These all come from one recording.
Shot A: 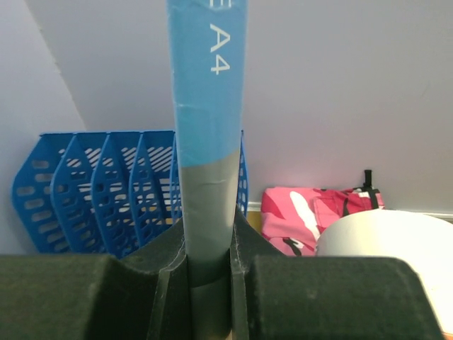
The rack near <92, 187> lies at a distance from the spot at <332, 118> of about 44.2 cm.
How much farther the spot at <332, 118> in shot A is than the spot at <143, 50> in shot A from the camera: 8.0 cm.
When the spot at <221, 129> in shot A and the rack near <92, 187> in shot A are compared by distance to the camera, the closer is the spot at <221, 129> in shot A.
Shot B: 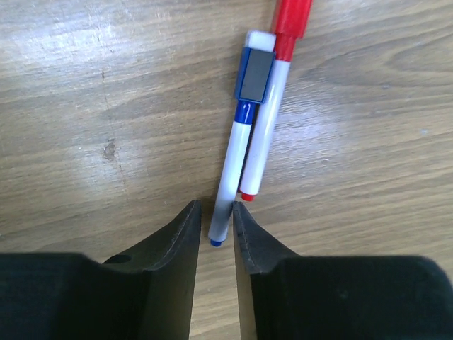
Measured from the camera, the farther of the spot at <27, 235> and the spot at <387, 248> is the spot at <387, 248>.
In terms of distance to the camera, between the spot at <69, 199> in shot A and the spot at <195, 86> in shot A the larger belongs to the spot at <69, 199> in shot A.
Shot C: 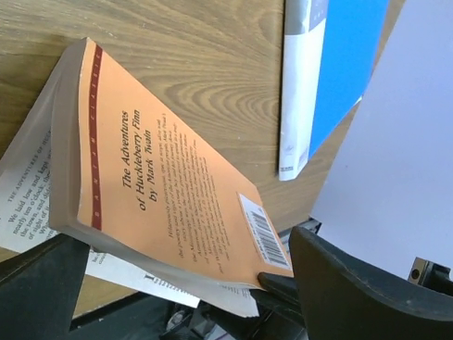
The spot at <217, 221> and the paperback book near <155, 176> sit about 4.9 cm from each other.
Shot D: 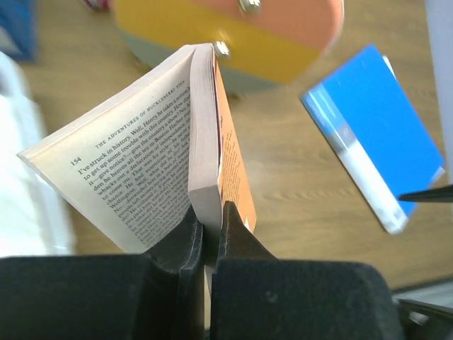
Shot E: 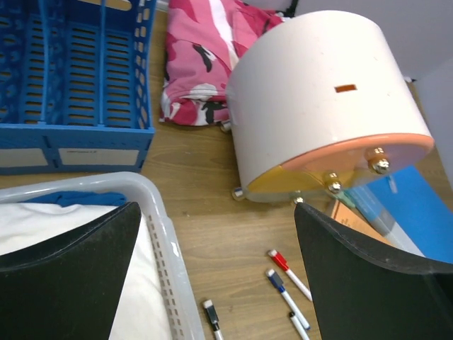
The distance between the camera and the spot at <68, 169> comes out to 36.6 cm.
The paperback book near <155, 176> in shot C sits 17.3 cm from the camera.
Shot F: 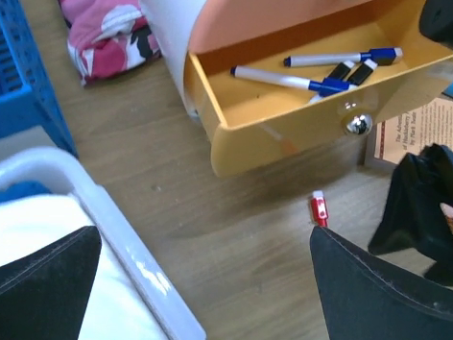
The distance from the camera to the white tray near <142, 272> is 27.3 cm.
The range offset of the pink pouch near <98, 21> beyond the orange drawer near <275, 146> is 14.4 cm.
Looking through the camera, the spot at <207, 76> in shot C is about 28.2 cm away.
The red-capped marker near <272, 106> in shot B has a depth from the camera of 13.1 cm.
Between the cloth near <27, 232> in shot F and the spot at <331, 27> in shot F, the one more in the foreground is the cloth near <27, 232> in shot F.
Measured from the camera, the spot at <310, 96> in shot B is 14.0 cm away.
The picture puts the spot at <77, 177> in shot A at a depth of 43.3 cm.
